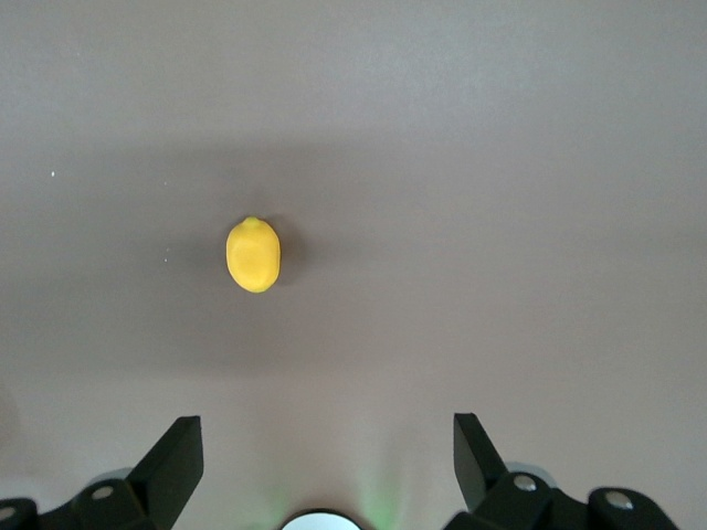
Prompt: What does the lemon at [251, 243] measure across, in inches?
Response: 2.4

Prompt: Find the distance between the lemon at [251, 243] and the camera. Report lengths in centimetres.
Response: 48.0

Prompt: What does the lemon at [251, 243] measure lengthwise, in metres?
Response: 0.088

